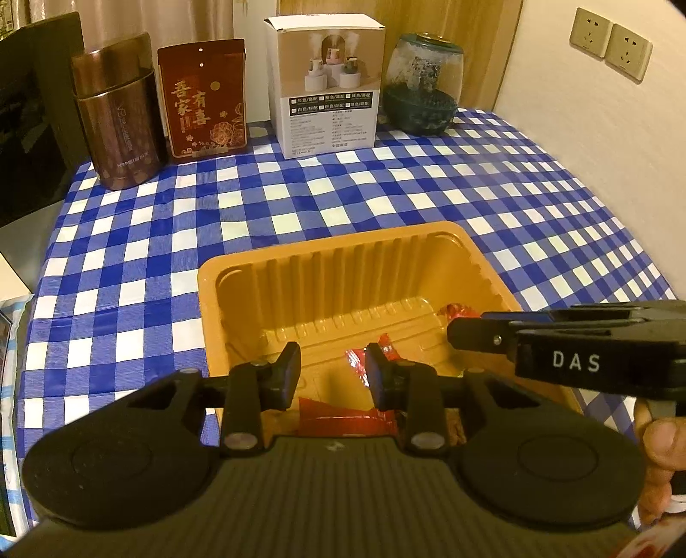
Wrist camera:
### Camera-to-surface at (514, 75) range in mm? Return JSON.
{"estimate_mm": 537}

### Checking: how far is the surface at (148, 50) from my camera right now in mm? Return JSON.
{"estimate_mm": 277}

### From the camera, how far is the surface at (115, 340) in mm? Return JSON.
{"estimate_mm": 225}

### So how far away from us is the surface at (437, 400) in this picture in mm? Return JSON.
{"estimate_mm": 76}

